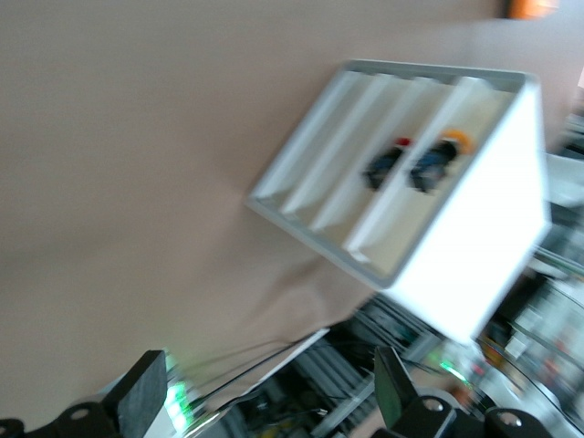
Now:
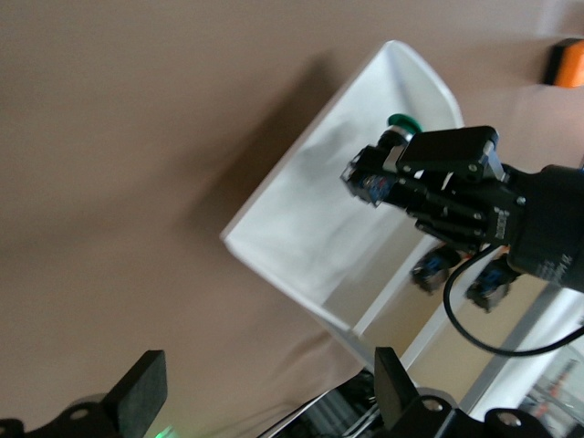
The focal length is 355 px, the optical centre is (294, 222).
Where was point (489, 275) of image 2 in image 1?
[426, 158]
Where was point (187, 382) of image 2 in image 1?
[174, 304]
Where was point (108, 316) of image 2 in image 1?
[90, 226]
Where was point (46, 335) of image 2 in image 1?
[37, 239]
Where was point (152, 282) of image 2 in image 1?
[128, 196]
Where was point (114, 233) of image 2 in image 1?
[87, 143]
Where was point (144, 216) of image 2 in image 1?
[113, 129]
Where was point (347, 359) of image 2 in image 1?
[335, 299]
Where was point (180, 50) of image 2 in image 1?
out of view
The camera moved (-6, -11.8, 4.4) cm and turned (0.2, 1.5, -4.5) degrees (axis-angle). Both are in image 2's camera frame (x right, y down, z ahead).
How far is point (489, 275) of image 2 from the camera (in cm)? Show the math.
Same point in image 1: (426, 158)
Lens distortion: small
With the camera's turn undone = (426, 158) rotated by (-0.2, -1.5, 4.5) degrees = (420, 170)
Shift in y = 170 - 275 = -105 px
Pixels from centre = 170 - 222 = -52 px
Depth = (focal length * move down - pixels from centre * move ahead) / shift = (355 * (-11.8) - (-52) * 4.4) / (-105) = (-4189 - (-228.8)) / (-105) = -3960.2 / (-105) = 37.7 cm
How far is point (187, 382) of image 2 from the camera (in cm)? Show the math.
Same point in image 1: (174, 304)
Lens distortion: small
With the camera's turn undone = (174, 304) rotated by (-0.2, -1.5, 4.5) degrees = (157, 296)
Shift in y = 296 - 382 = -86 px
Pixels from centre = 296 - 222 = 74 px
Depth = (focal length * move down - pixels from centre * move ahead) / shift = (355 * (-11.8) - 74 * 4.4) / (-86) = (-4189 - 325.6) / (-86) = -4514.6 / (-86) = 52.5 cm
